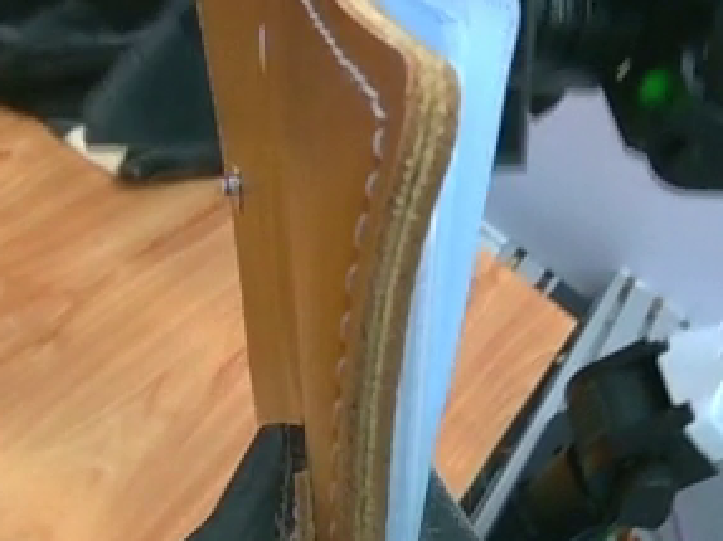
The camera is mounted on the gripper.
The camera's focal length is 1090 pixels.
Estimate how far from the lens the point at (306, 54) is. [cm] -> The point at (306, 54) sits about 10.6 centimetres away.
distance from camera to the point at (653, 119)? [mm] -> Maybe 408 millimetres.
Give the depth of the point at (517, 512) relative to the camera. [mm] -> Close to 693 millimetres.
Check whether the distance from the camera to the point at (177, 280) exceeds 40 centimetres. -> Yes
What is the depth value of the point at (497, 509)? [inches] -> Estimated at 27.5 inches.
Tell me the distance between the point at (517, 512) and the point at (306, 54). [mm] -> I get 622 millimetres.
